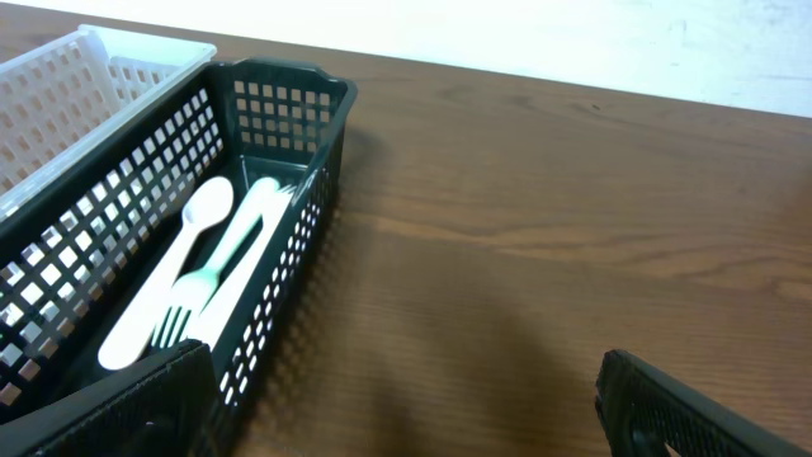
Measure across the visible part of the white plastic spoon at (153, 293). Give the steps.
Actual size ≈ 15.7 cm
Opposite edges: (107, 368), (225, 179)
Size in pixels = sqrt((225 - 107)^2 + (368 - 179)^2) = 223 px
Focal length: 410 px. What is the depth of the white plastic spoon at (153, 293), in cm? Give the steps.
Depth = focal length * actual size / size in pixels = 410 * 15.7 / 223 = 28.9 cm
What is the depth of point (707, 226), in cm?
37.1
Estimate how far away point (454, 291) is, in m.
0.294
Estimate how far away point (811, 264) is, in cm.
34.6
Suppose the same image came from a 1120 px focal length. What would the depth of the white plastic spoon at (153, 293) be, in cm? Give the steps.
Depth = focal length * actual size / size in pixels = 1120 * 15.7 / 223 = 78.9 cm
